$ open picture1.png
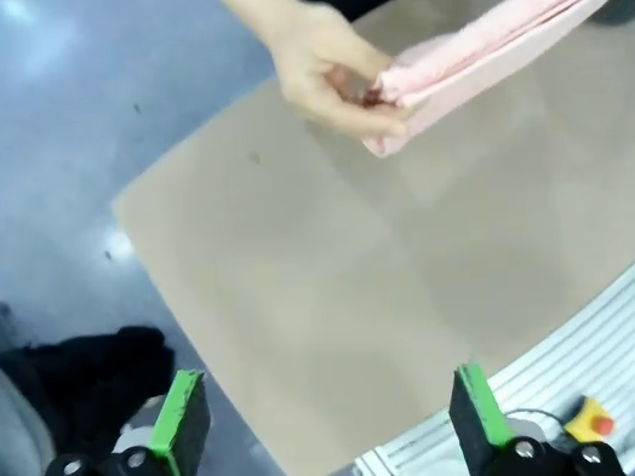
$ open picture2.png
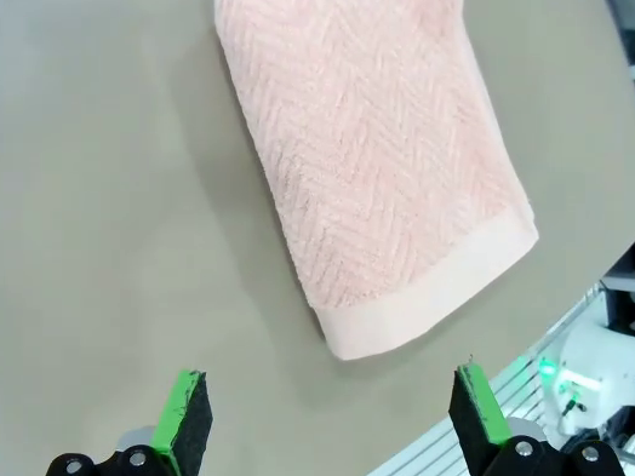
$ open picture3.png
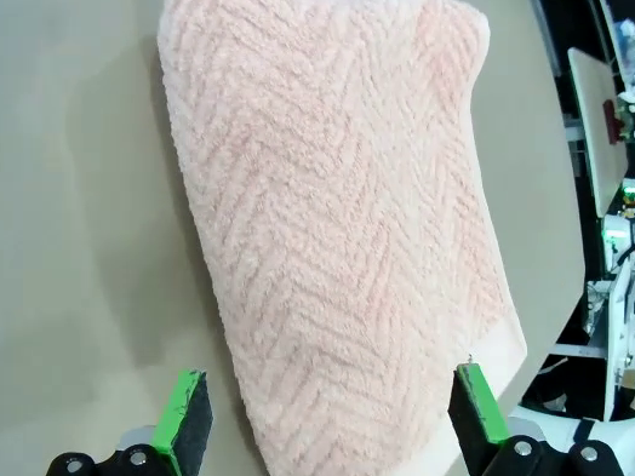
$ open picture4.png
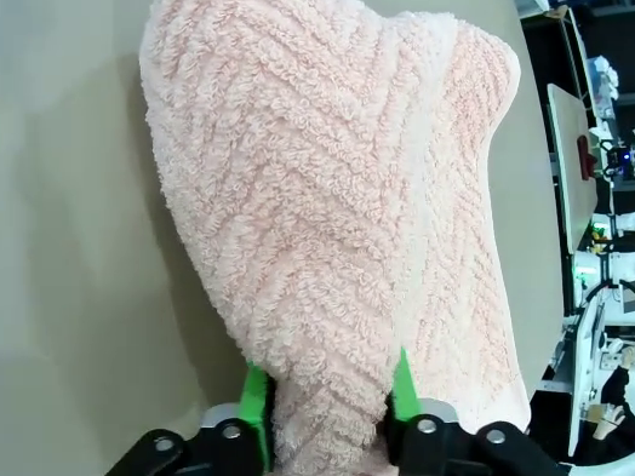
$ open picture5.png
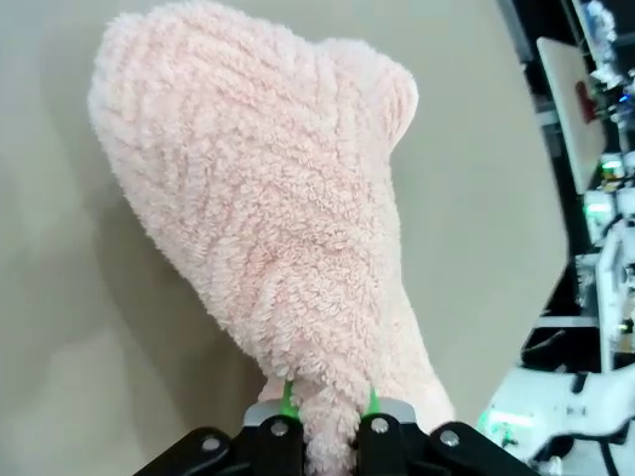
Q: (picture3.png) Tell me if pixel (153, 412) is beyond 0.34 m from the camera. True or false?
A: False.
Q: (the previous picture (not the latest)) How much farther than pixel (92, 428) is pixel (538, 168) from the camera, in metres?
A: 0.44
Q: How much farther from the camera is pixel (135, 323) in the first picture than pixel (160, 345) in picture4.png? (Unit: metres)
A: 1.50
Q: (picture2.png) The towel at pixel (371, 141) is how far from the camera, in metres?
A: 0.27
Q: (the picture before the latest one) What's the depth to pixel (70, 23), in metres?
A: 0.12
